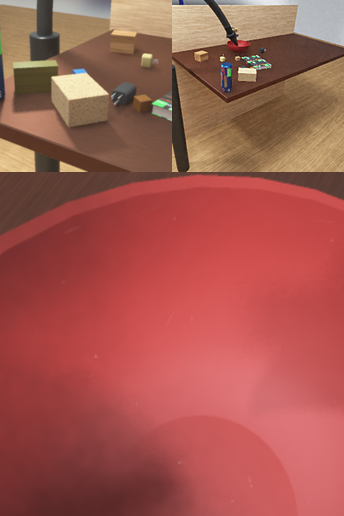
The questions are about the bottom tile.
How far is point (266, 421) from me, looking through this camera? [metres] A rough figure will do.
The depth is 0.14 metres.
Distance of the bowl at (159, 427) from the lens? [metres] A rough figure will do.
0.13 metres or so.
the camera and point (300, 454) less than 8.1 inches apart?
Yes
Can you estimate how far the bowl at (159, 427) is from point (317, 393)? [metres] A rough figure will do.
Somewhere around 0.06 metres.
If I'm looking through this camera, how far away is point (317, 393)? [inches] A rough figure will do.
Approximately 5 inches.
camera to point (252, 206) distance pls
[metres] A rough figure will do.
Roughly 0.09 metres.
